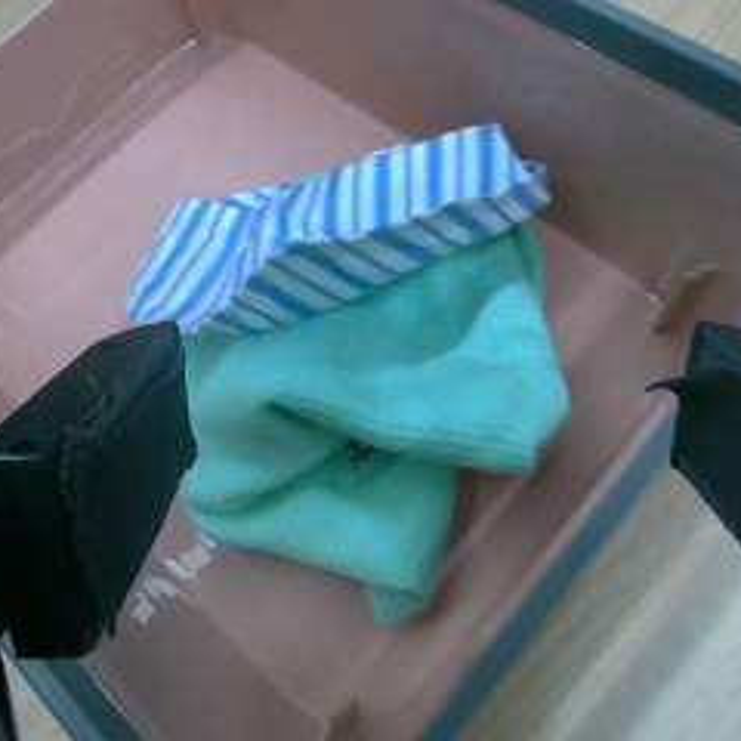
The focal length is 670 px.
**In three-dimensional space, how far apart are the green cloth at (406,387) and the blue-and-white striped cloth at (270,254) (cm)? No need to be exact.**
5cm

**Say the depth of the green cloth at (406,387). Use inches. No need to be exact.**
7in

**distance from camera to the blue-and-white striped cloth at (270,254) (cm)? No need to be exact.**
18cm

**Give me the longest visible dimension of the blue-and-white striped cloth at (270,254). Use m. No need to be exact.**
0.13m

